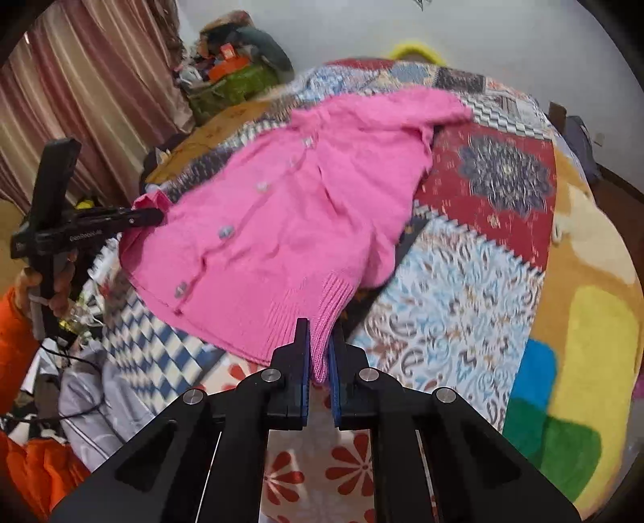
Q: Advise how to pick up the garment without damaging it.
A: Pinch the fabric gently, avoiding the buttons.
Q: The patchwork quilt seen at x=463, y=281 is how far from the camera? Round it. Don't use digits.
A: Fifteen centimetres.
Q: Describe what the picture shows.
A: A pink buttoned cardigan lies on a table covered with a colourful patchwork cloth, with black gripper jaws in the foreground, another black gripper held by a person in orange at the left, and a striped curtain behind.
